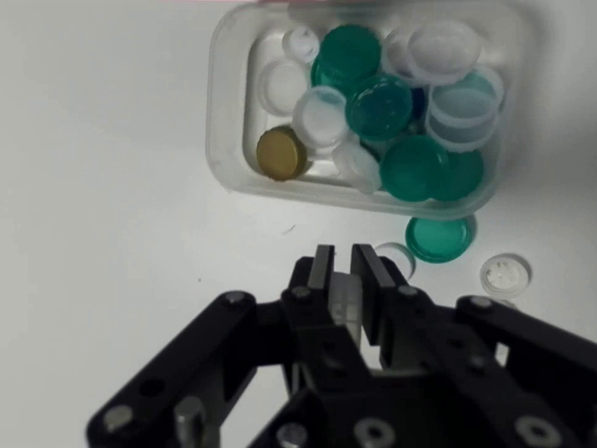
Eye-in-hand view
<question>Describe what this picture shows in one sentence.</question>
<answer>A black gripper reaches over a white surface where a few plastic caps lie beside a clear container filled with green, white, clear and gold-colored caps.</answer>
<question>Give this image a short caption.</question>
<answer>Gripper beside a tub of bottle caps</answer>
<question>how far is the translucent plastic box at (227, 124) from the white ridged cap at (347, 299) in real life
(in mm) Number only.</question>
<answer>220</answer>
<question>In this image, which is closer: the translucent plastic box at (227, 124) or the white ridged cap at (347, 299)?</question>
<answer>white ridged cap</answer>
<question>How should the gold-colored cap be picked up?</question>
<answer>Grip it gently by its sides and lift it straight up, without knocking the caps next to it.</answer>
